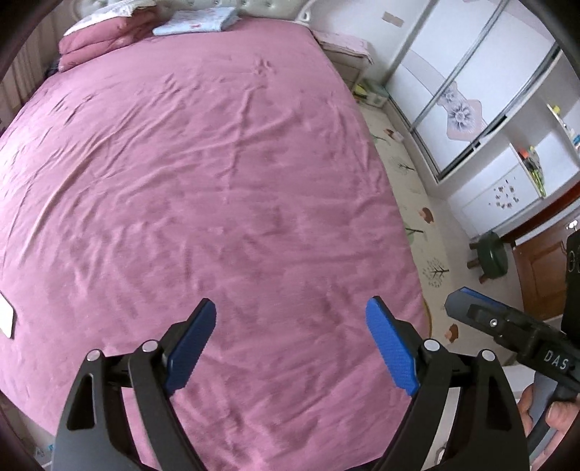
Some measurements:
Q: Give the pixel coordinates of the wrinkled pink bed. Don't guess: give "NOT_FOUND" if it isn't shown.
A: 217,163
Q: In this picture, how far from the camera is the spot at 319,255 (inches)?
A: 14.2 inches
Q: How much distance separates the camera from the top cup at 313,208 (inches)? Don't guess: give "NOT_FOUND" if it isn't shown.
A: NOT_FOUND
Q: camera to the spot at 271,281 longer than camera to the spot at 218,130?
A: No
